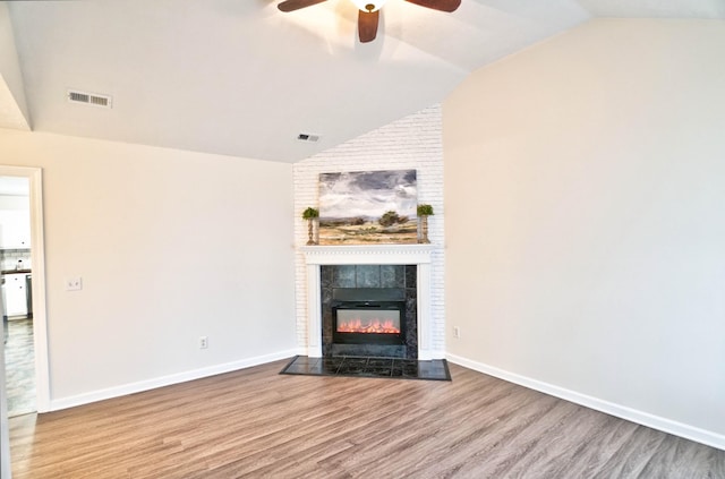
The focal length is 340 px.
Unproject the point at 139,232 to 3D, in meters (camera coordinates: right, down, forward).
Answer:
(-2.27, -0.07, 3.47)

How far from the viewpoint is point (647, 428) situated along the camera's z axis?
2.62m

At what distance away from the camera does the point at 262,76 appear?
9.71 feet

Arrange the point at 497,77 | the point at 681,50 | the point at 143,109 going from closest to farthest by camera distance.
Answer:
the point at 681,50 → the point at 143,109 → the point at 497,77

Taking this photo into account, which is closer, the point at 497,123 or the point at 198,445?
the point at 198,445

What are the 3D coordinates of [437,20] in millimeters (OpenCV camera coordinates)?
(626, -1817, 2830)

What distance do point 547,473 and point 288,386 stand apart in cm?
236

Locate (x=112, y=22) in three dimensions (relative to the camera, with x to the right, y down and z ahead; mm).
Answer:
(-1607, -1399, 2191)

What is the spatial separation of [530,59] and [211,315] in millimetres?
4322

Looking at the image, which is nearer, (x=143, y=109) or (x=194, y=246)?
(x=143, y=109)

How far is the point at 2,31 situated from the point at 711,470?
5032 mm

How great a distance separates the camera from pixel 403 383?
11.5 feet

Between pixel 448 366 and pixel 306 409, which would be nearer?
pixel 306 409

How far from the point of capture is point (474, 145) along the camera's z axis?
3900 mm

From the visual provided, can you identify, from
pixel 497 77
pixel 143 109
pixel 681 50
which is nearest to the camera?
pixel 681 50

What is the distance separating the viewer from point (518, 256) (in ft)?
11.5

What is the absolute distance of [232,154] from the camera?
3963 millimetres

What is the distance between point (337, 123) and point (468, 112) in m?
1.53

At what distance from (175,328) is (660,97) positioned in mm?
4848

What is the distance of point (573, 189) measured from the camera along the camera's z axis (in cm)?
307

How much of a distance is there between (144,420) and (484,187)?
12.9ft

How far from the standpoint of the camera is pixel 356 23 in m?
2.69

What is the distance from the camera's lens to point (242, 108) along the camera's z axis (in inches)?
129
